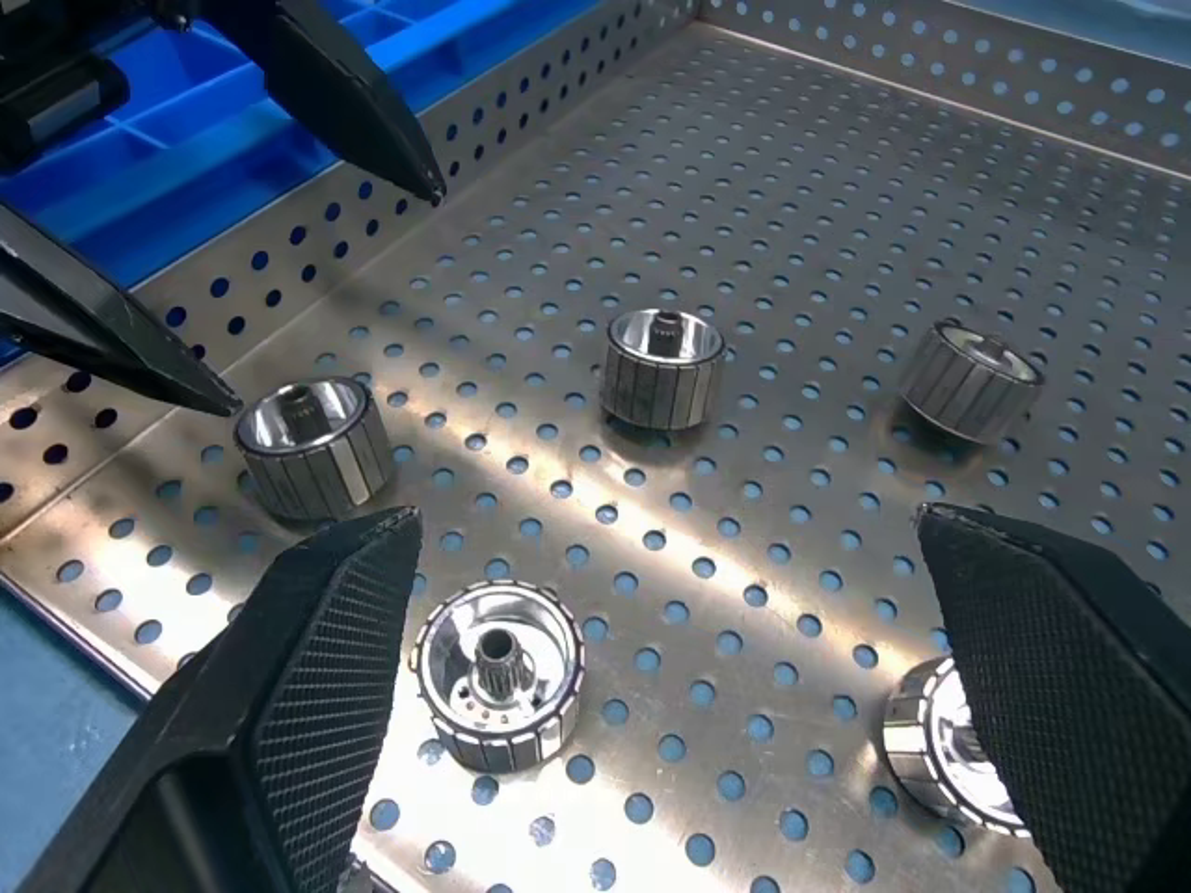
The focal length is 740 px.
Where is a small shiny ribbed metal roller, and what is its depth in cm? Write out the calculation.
Position in the image: (311, 441)
Edge pixels: (252, 477), (381, 422)
Size in the image = √((381 − 252)² + (477 − 422)²) = 140 px
Actual size ≈ 3.6 cm
Depth = focal length × actual size ÷ size in the image = 740 × 3.6 ÷ 140 = 19.0 cm
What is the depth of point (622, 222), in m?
0.31
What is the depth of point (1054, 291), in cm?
30.2
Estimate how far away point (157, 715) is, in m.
0.06
